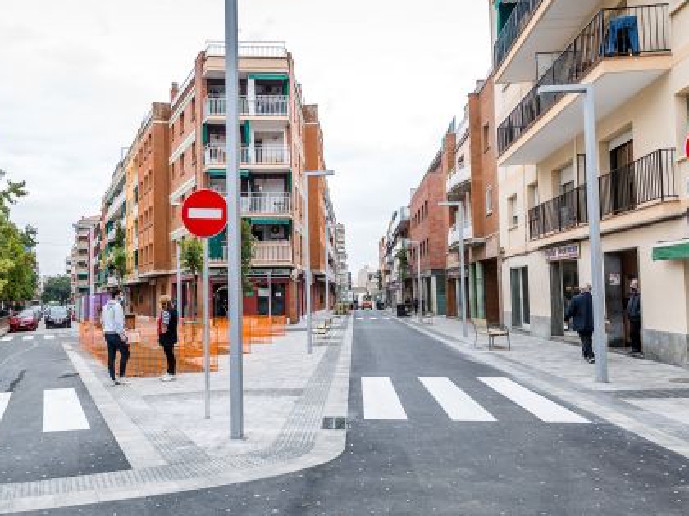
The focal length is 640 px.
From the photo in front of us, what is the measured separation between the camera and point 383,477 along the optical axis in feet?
17.9

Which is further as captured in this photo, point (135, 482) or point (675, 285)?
point (675, 285)

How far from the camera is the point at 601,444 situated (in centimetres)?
685

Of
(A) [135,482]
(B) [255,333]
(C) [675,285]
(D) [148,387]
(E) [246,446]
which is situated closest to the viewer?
(A) [135,482]

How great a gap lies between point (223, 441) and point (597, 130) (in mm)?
15018

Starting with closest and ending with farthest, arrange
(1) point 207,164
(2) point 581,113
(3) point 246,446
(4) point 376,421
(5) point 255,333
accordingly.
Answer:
(3) point 246,446
(4) point 376,421
(2) point 581,113
(5) point 255,333
(1) point 207,164

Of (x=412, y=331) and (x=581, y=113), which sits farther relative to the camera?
(x=412, y=331)

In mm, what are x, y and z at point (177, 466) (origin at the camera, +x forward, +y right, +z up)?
(5646, -1534, -1909)

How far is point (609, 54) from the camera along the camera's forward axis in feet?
47.7

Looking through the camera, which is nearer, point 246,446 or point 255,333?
point 246,446

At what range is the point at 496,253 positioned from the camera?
31.3 metres

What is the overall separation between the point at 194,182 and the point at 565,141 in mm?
22388

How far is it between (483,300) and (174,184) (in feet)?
70.5

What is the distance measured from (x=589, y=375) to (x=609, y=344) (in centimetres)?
589

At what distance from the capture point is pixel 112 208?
7023 centimetres

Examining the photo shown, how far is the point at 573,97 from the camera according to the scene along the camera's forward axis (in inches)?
624

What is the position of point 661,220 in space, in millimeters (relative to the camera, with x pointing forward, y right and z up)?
(14325, 6445, 779)

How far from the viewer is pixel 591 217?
11442mm

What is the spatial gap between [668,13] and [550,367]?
308 inches

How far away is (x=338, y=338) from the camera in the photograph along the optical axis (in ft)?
77.8

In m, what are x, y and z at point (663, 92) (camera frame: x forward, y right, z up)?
(14.68, 6.64, 3.52)

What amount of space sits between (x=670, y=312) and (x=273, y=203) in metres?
24.7

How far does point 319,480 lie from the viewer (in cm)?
532
